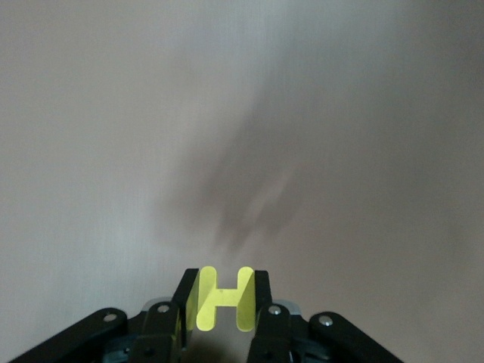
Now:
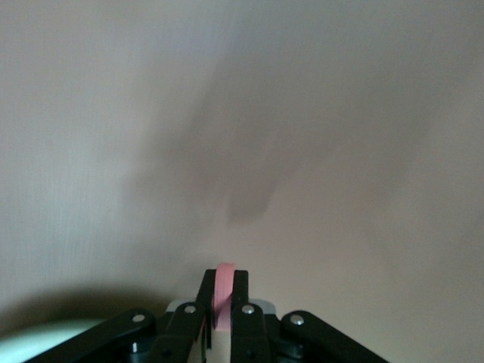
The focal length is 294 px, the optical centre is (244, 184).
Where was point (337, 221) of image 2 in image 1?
[378, 264]
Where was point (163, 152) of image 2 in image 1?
[212, 198]
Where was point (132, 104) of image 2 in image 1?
[188, 158]
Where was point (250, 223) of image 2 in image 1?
[291, 265]
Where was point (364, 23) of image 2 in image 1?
[387, 82]
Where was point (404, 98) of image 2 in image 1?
[435, 144]
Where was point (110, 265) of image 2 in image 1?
hidden
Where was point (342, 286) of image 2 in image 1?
[389, 336]
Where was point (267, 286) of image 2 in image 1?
hidden
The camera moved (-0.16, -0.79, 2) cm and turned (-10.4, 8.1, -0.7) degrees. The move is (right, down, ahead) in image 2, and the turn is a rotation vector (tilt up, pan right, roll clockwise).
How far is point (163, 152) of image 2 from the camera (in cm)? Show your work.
Same point in image 1: (212, 198)
Lens distortion: small
Corrected for the turn = (212, 198) rotated by (10.4, -8.1, 0.7) degrees = (169, 143)
Parallax in y = 143 - 152 = -9 px, too small to triangulate
Estimated depth: about 17.5 cm
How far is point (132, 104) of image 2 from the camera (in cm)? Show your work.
Same point in image 1: (188, 158)
Lens distortion: small
Corrected for the turn = (188, 158) rotated by (10.4, -8.1, 0.7) degrees = (141, 99)
Parallax in x = 141 - 132 = 9 px, too small to triangulate
Estimated depth: about 16.3 cm
